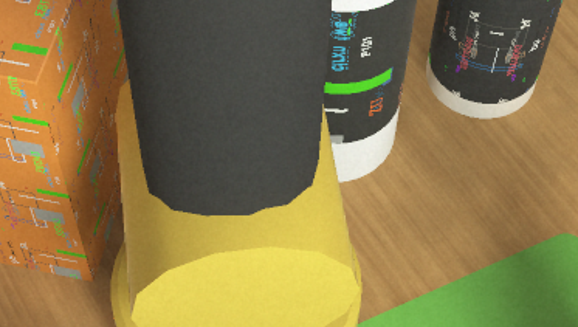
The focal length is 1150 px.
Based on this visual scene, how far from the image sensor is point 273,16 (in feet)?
1.20

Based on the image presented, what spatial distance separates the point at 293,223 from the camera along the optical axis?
0.47 m

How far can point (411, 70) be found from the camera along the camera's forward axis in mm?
710

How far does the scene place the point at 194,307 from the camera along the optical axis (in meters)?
0.49

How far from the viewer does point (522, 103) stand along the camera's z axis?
0.69 metres

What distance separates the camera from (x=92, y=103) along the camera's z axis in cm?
56.2

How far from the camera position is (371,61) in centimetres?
57.5

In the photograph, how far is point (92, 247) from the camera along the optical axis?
612 mm

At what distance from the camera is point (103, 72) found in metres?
0.57
